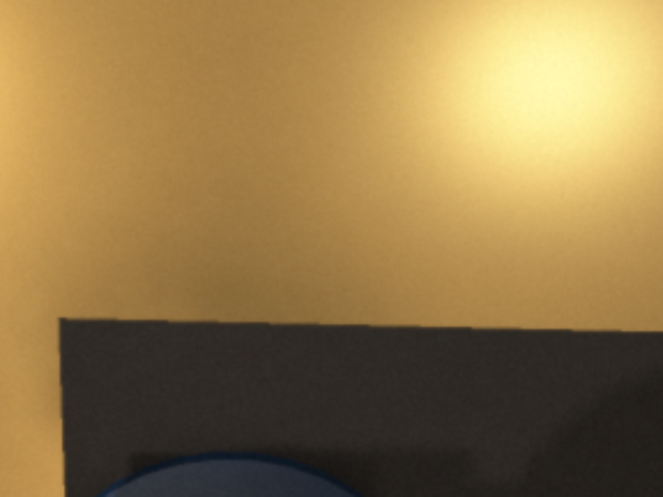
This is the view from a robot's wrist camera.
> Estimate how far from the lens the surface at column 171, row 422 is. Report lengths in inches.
about 6.5 in
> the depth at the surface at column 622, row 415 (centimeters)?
about 18.0 cm
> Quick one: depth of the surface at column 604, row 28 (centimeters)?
about 15.9 cm
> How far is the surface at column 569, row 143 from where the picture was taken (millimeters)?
about 164 mm
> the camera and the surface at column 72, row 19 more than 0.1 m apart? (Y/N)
Y
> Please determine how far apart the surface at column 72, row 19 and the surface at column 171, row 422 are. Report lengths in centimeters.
about 9.2 cm
